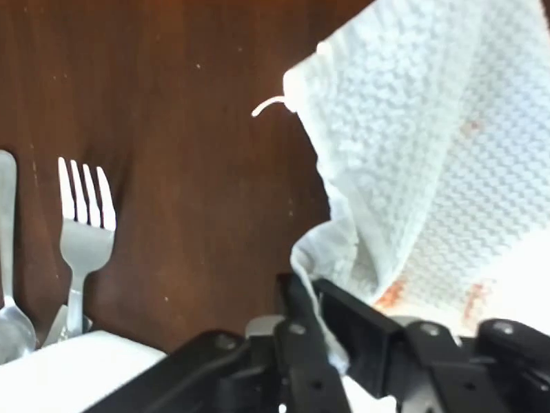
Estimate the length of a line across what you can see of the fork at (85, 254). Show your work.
Physical size ≈ 2.7 cm
Opposite edges: (60, 252), (110, 256)
Apparent size = sqrt((110 - 60)^2 + (256 - 252)^2) = 50 px
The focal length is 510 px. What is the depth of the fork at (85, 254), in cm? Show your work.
Distance = focal length * physical size / apparent size = 510 * 2.7 / 50 = 27.5 cm
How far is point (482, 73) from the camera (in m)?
0.176
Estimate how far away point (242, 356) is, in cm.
11.8
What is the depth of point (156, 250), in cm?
25.5
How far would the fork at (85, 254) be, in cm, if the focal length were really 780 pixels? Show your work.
Distance = focal length * physical size / apparent size = 780 * 2.7 / 50 = 42.1 cm
